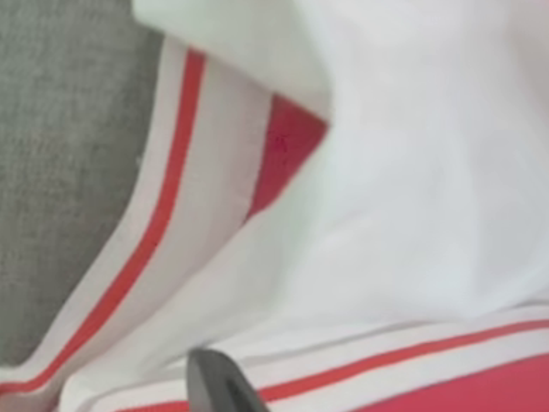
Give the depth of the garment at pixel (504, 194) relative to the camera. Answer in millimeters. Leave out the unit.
138
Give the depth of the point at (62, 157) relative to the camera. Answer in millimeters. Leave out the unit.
117
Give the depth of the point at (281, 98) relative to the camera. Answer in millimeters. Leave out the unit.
129
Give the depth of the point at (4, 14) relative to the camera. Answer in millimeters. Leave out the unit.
107
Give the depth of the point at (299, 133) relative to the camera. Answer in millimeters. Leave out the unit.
132
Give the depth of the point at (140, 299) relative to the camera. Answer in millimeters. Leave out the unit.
125
